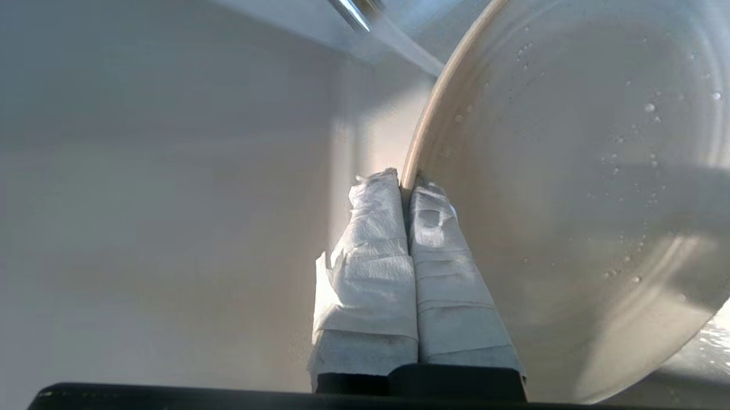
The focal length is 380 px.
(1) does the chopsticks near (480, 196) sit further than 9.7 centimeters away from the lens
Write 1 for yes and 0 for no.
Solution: I can't tell, because I don't see any chopsticks.
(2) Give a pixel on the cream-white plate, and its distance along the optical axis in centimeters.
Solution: (579, 186), 15.4 centimeters
